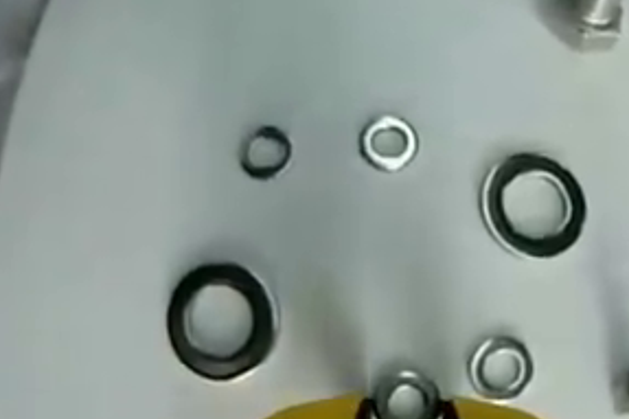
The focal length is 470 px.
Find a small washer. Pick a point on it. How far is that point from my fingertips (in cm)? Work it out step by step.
Where the fingertips would meet: pixel (398, 410), depth ≈ 12.5 cm
Small washer: pixel (384, 123), depth ≈ 15.3 cm
Forward = object depth - fingertip depth = 15.3 - 12.5 = 2.8 cm
Right of the fingertips ≈ -0.4 cm
Down from the fingertips ≈ -8.6 cm
Total distance = √(forward² + right² + down²) = √(2.8² + (-0.4)² + (-8.6)²) = 9.1 cm
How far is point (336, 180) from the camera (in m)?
0.146
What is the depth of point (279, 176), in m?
0.147
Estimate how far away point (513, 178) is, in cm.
14.5
